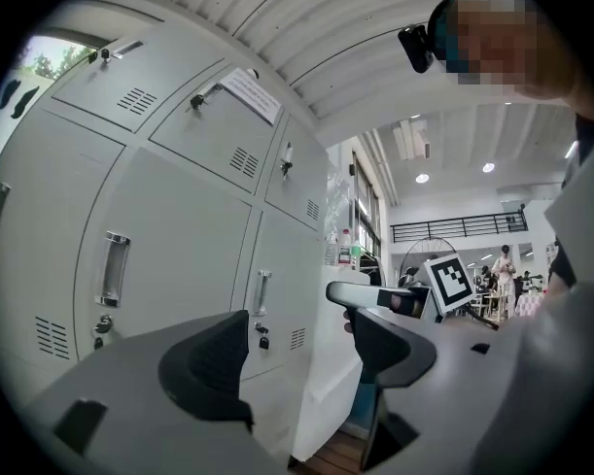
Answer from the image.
Prompt: Does this frame include the locker doors? Return a boolean.
Response: True

